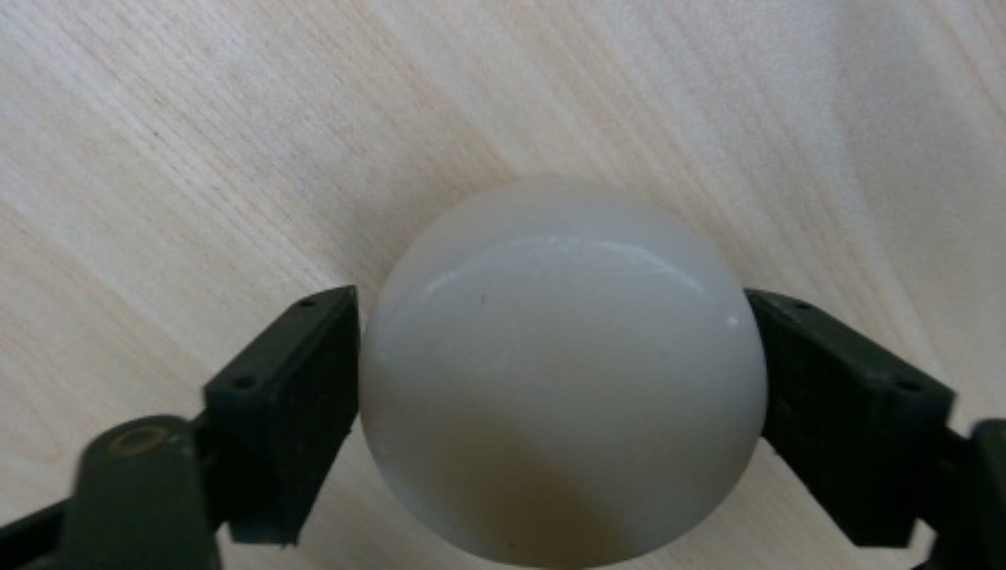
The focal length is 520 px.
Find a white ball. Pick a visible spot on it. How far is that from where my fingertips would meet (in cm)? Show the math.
Where the fingertips would meet: at (543, 314), depth ≈ 11.2 cm
White ball: at (563, 359), depth ≈ 7.4 cm
Forward = object depth - fingertip depth = 7.4 - 11.2 = -3.8 cm
Right of the fingertips ≈ 0.0 cm
Down from the fingertips ≈ 0.4 cm
Total distance = √(forward² + right² + down²) = √((-3.8)² + 0.0² + 0.4²) = 3.8 cm
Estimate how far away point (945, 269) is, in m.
0.107
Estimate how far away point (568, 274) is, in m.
0.071
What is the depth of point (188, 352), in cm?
11.7
